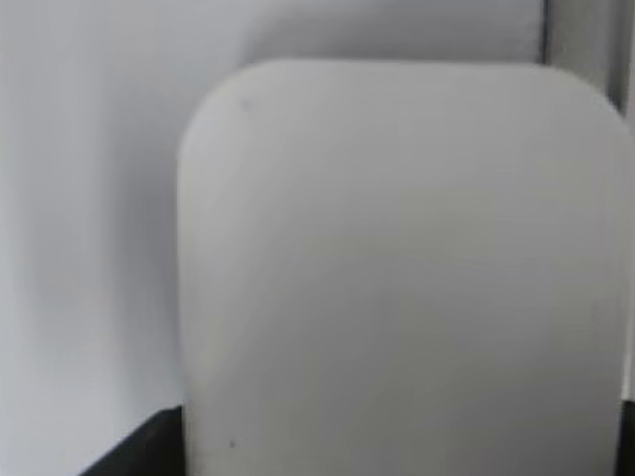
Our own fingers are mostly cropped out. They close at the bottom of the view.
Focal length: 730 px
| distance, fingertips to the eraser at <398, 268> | 37 mm |
